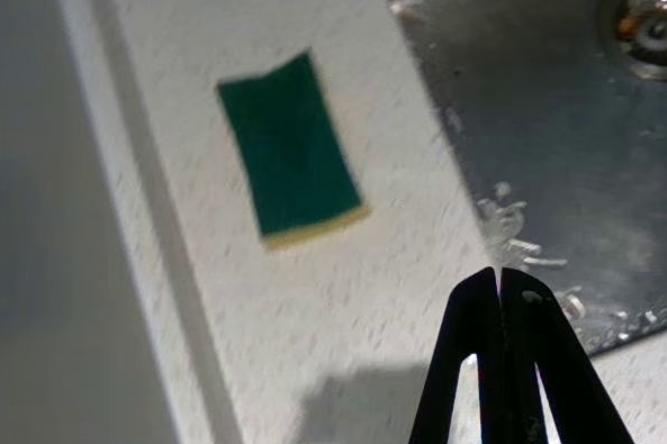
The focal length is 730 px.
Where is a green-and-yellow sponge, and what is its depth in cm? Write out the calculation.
Pixel: (290, 148)
Endpoints: (241, 168), (337, 134)
Span in the image = sqrt((337 - 241)**2 + (168 - 134)**2) = 102 px
Actual span ~ 5.7 cm
Depth = focal length * actual span / span in the image = 730 * 5.7 / 102 = 40.8 cm
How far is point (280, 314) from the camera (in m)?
0.390
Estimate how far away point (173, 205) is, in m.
0.406
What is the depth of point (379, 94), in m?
0.419
